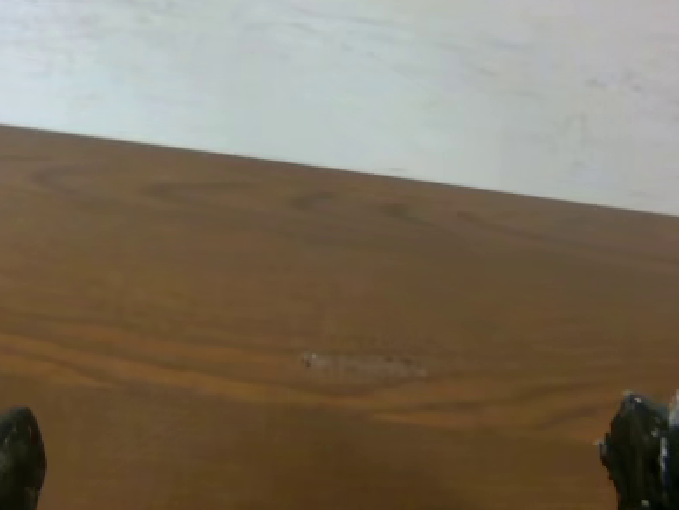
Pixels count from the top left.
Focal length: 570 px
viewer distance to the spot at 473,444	320 mm
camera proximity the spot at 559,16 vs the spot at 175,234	the spot at 175,234
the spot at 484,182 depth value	622 mm
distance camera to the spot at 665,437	84 mm
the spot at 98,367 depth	320 mm
